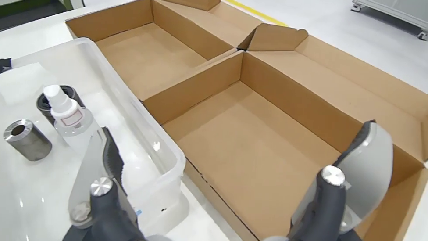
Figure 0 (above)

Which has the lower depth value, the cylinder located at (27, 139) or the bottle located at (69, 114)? I'd say the bottle.
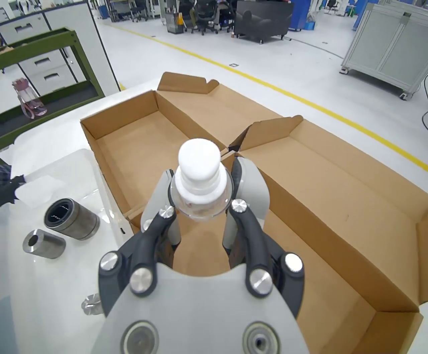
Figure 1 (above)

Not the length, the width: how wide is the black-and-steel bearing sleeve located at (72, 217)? That'd be about 55 millimetres.
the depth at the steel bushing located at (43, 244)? Approximately 237 millimetres.
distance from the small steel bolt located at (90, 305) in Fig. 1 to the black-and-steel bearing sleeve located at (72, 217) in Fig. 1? Around 125 millimetres.
